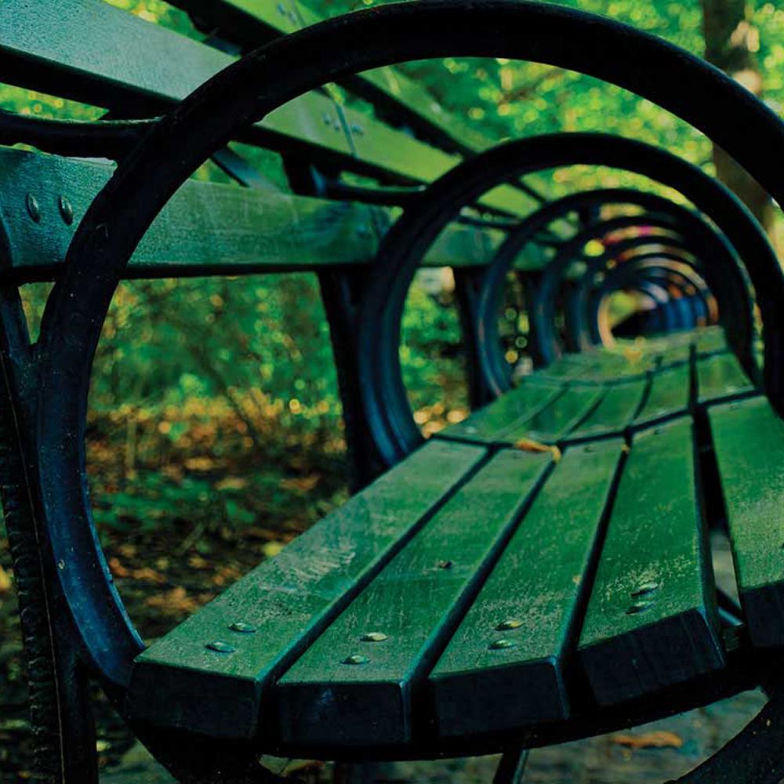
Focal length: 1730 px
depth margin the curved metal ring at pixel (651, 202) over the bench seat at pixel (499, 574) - 0.9 m
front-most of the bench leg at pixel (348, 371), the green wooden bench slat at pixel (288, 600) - The green wooden bench slat
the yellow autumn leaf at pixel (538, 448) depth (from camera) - 2.0 m
